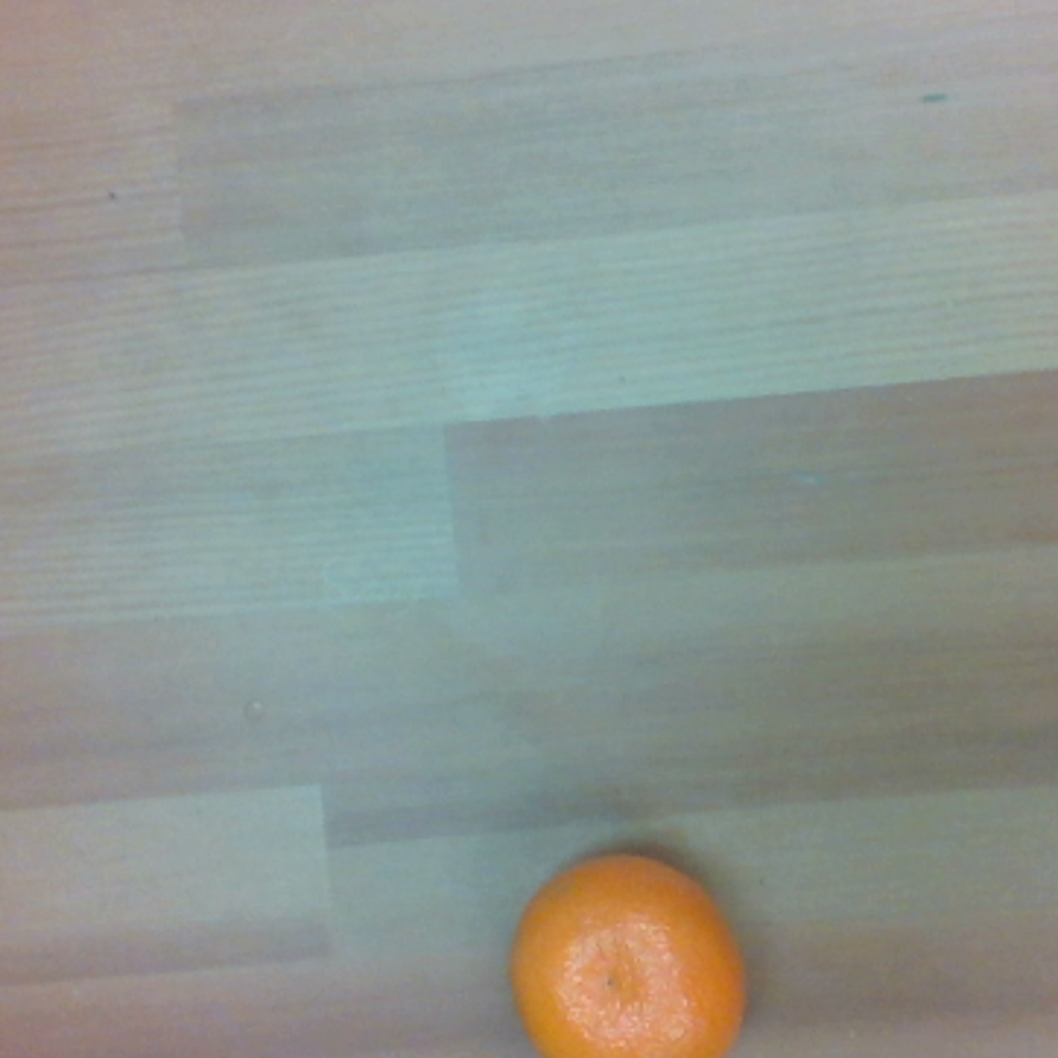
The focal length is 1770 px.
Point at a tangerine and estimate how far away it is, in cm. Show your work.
Location: (623, 963)
Edge pixels: (526, 1028), (730, 926)
Apparent size = √((730 - 526)² + (1028 - 926)²) = 228 px
Physical size ≈ 5.1 cm
Depth = focal length · physical size / apparent size = 1770 · 5.1 / 228 = 39.6 cm
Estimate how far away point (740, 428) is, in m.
0.421
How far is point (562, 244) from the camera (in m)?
0.424
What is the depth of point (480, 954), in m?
0.418
